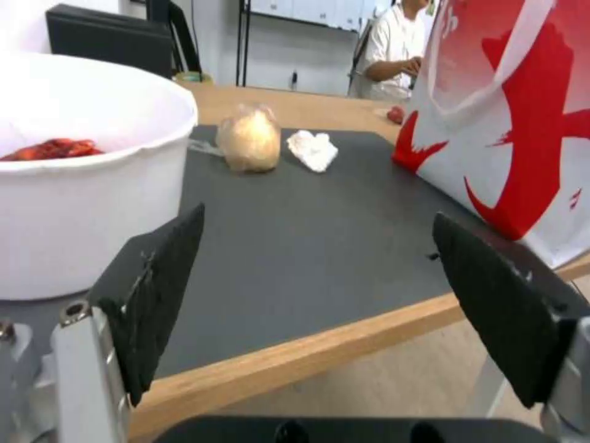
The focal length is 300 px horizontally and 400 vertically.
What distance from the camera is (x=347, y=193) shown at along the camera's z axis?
0.44 meters

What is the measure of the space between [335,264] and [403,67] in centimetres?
183.7

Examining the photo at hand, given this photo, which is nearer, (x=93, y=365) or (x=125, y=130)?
(x=93, y=365)

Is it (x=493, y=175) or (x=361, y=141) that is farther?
(x=361, y=141)

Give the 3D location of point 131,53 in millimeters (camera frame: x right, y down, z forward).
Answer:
(-318, -248, 578)

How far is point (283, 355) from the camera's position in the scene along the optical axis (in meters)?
0.23

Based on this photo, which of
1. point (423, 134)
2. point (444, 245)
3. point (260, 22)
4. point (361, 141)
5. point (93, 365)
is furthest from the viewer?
point (260, 22)

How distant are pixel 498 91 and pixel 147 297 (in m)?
0.43

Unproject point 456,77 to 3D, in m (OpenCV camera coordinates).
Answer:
(0.226, -0.153, 0.415)

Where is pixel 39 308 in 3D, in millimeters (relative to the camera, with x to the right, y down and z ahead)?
(-185, 46, 214)

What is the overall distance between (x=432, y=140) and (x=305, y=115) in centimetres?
32.0

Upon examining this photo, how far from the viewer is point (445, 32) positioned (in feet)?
1.38

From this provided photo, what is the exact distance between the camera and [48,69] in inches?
12.47

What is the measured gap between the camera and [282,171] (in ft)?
1.49

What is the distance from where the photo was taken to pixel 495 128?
0.38m

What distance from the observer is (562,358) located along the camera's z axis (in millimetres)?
74

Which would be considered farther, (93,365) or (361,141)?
(361,141)

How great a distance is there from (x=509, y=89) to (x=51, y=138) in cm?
52.8

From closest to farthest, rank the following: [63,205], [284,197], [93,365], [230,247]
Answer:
[93,365]
[63,205]
[230,247]
[284,197]

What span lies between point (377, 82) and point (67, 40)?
6.489 ft

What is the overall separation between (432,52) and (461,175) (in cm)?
14.5

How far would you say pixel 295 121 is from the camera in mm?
671

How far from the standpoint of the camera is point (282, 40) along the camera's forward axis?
3053 mm
